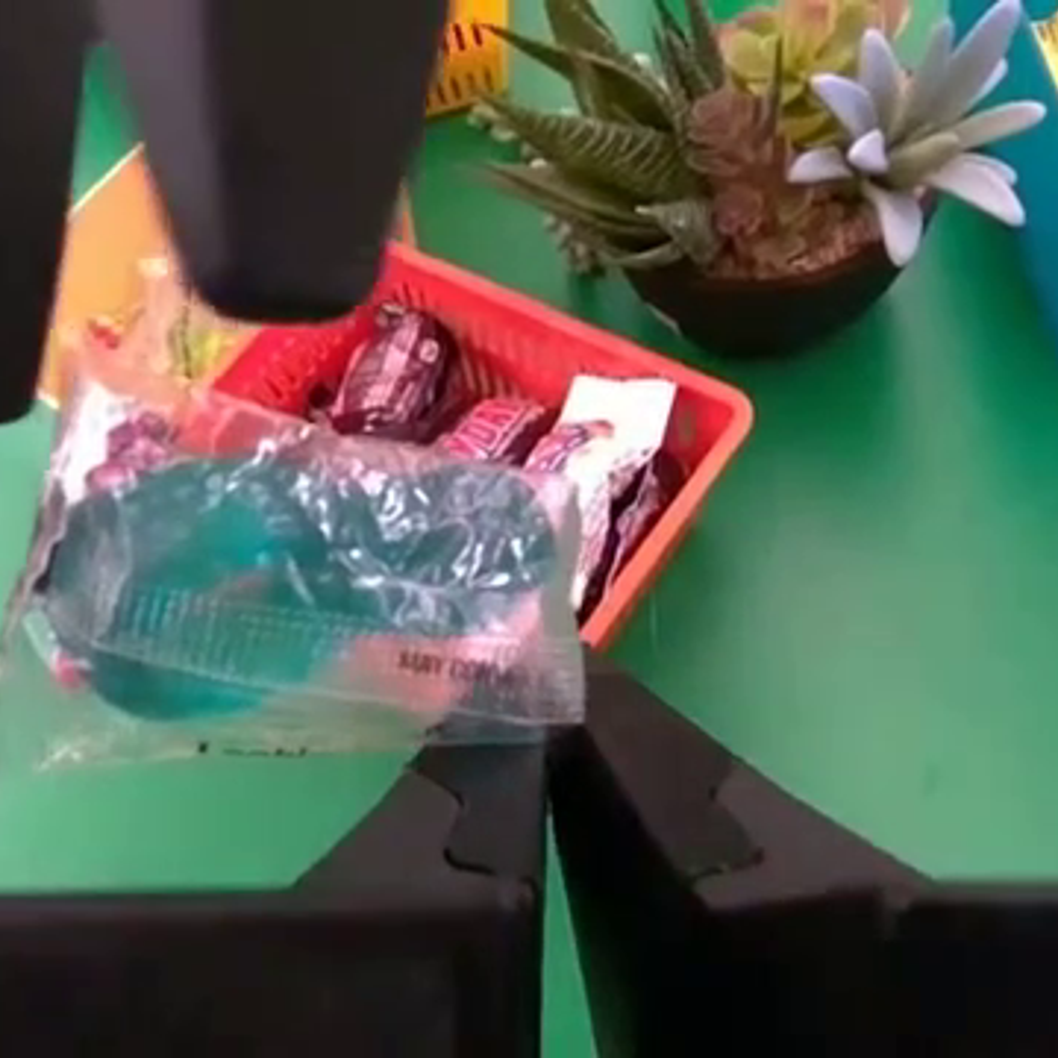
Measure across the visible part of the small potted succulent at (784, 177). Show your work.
Physical size ~ 12.8 cm
Edges: (495, 177), (1012, 177)
Size in the image = 1012 - 495 = 517 px
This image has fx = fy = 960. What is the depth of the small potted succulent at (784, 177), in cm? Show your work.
Distance from the camera = focal length * physical size / size in the image = 960 * 12.8 / 517 = 23.8 cm
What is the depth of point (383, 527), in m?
0.088
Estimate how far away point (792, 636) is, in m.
0.274
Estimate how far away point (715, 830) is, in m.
0.063
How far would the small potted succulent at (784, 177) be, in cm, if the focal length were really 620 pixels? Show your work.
Distance from the camera = focal length * physical size / size in the image = 620 * 12.8 / 517 = 15.4 cm
